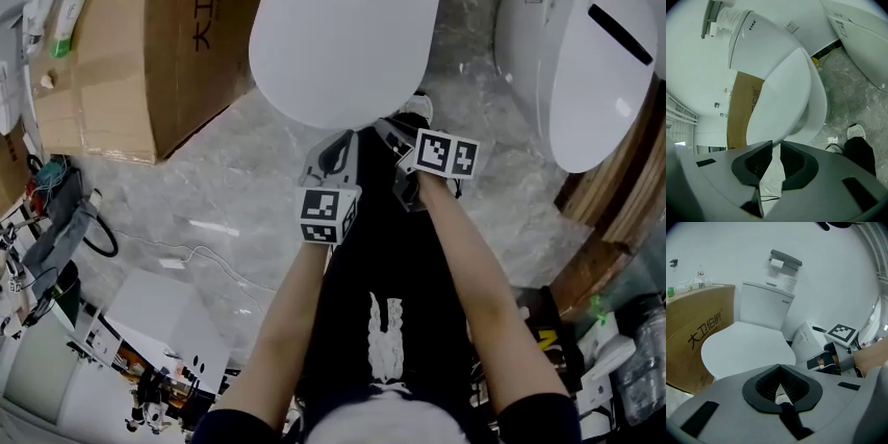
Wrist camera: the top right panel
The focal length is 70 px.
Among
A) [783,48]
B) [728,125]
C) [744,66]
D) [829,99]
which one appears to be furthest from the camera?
[829,99]

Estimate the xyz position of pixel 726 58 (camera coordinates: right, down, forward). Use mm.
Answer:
(-507, -520, 439)

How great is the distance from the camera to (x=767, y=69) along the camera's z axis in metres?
0.383

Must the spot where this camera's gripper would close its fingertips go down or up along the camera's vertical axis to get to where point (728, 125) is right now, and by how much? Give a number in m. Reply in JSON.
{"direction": "down", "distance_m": 0.061}

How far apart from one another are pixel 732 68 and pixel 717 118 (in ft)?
11.781

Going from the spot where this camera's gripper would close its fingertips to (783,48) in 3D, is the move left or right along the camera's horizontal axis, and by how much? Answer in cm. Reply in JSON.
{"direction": "right", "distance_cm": 4.0}

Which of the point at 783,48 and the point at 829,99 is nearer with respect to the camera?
the point at 783,48

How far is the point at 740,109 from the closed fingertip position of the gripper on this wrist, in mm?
500

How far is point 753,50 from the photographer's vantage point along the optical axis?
252 millimetres

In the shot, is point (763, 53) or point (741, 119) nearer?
point (763, 53)

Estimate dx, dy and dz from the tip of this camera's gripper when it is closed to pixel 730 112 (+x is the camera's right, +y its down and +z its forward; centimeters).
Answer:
(-35.7, -3.4, 33.6)

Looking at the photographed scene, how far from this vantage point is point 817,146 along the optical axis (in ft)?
1.614

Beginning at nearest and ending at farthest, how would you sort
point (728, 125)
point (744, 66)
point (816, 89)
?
point (816, 89), point (744, 66), point (728, 125)

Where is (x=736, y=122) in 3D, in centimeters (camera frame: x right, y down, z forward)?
(-31.8, 9.0, 45.8)

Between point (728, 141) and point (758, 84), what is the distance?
0.602 m

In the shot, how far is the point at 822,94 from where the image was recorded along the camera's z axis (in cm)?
17.1

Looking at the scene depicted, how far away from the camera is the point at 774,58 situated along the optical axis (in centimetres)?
30.8

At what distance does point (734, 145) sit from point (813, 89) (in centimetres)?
58.6

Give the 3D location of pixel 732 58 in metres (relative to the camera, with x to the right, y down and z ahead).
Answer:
(-0.256, -0.296, 0.266)

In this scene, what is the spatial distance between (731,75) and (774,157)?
4.429 ft

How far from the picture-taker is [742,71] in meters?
0.379

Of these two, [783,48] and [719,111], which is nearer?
[783,48]

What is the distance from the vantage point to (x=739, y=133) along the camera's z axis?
454 millimetres

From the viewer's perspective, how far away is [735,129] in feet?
1.452

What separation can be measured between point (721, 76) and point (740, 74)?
0.379 meters

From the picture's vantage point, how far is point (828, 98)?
18.29 inches

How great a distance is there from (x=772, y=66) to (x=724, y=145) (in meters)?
3.975
